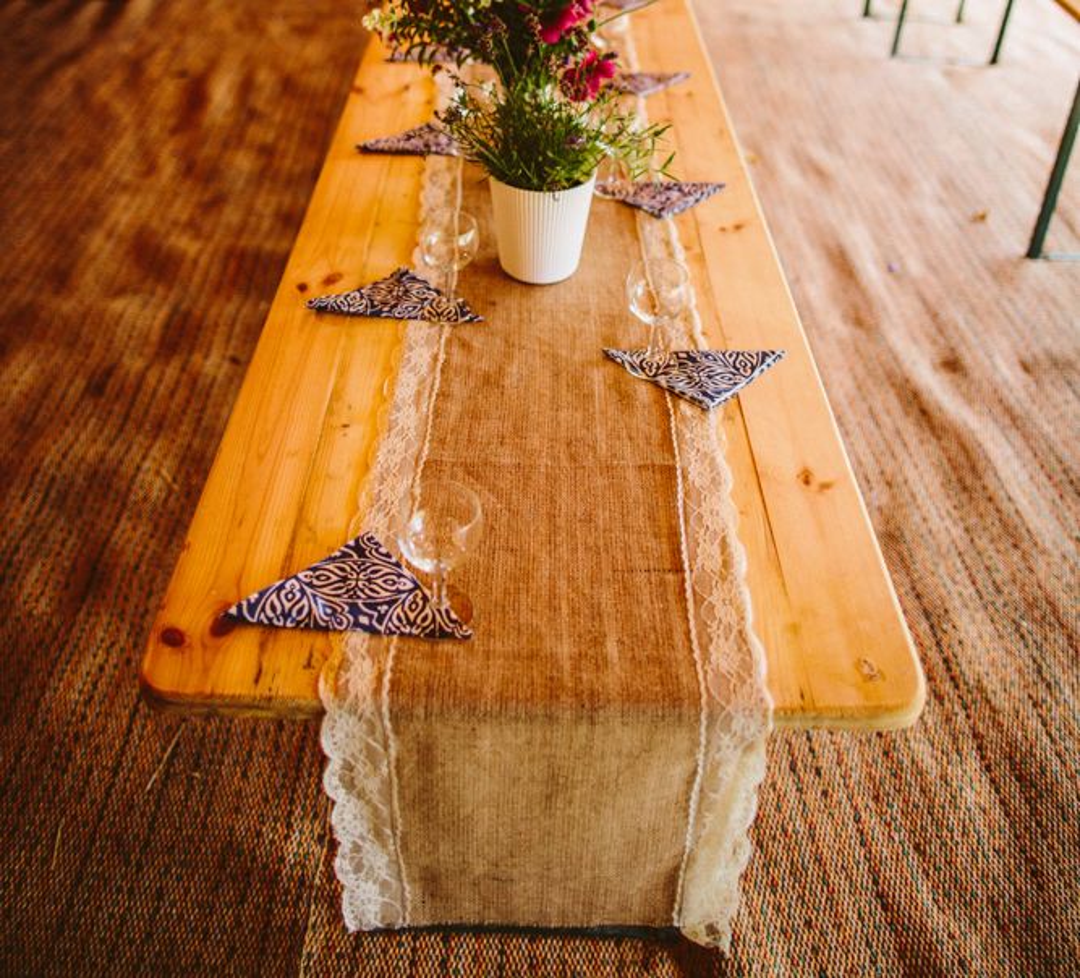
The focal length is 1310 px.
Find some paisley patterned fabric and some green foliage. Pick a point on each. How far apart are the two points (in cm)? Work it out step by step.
Paisley patterned fabric: pixel (352, 598), depth ≈ 134.1 cm
Green foliage: pixel (548, 135), depth ≈ 157.6 cm
Offset in the image plane ≈ 57.4 cm
Depth offset = 157.6 − 134.1 = 23.5 cm
Straight-line distance = √(offset in the image plane² + depth offset²) = √(57.4² + 23.5²) = 62.0 cm
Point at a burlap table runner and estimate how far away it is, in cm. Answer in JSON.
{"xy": [562, 624], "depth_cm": 132.5}
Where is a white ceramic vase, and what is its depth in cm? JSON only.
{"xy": [541, 230], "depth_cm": 166.3}
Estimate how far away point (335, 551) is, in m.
1.39
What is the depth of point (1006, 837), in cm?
170.8
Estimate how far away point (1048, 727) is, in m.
1.83
